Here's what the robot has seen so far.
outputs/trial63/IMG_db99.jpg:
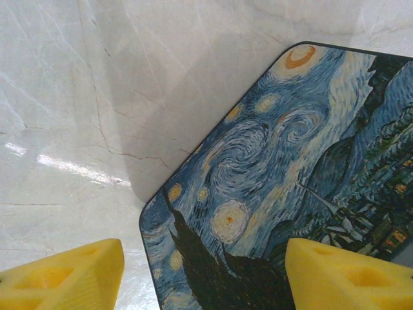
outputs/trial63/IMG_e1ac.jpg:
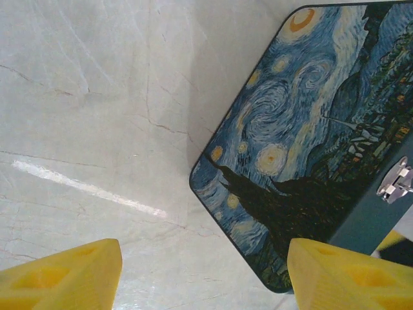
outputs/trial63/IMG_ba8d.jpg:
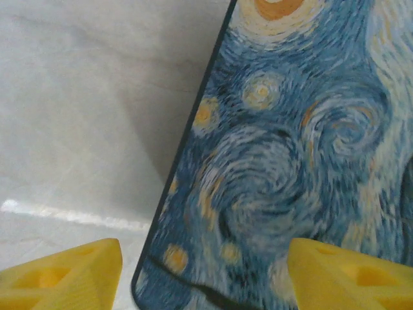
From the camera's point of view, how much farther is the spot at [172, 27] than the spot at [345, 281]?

0.080 metres

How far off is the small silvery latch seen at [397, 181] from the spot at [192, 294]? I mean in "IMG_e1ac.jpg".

0.273 metres

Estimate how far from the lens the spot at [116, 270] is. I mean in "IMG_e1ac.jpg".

0.089 metres

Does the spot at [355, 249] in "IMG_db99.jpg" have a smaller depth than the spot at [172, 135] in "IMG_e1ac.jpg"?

yes

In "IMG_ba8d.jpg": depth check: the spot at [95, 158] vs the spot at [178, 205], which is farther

the spot at [95, 158]

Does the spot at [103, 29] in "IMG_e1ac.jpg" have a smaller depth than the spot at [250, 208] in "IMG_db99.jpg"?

no

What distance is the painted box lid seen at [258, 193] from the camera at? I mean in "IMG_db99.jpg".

0.125 metres

